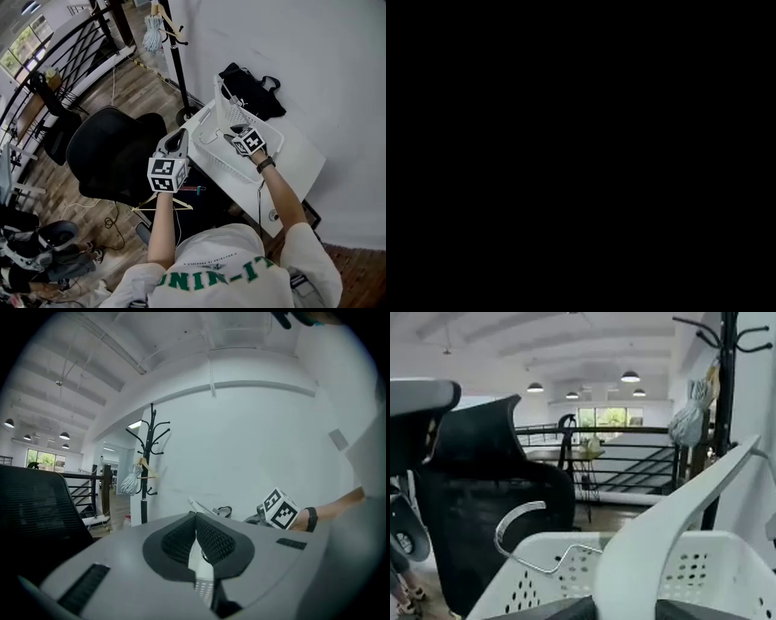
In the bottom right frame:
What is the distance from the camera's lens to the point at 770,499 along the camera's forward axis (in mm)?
483

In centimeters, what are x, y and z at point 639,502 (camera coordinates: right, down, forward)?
(72.5, 47.0, 244.0)

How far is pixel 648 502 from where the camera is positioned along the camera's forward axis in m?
2.410

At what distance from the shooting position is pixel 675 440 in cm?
59.4

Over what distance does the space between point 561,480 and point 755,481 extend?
75.1cm

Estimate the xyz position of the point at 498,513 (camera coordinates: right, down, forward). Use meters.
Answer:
(-0.215, 0.111, 0.479)

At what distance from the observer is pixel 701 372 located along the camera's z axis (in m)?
3.017

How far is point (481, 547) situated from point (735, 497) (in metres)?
1.070

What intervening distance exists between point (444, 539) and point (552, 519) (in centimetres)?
37.4

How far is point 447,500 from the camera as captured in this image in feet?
1.695

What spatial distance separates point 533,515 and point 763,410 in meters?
0.891

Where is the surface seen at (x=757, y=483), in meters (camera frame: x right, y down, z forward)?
(0.678, 0.041, 0.588)

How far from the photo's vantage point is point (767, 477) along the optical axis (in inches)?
20.37

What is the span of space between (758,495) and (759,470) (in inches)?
3.89

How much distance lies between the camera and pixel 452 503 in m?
0.514

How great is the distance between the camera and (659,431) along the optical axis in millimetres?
2133

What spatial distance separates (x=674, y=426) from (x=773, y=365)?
0.479 m

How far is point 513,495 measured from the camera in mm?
456
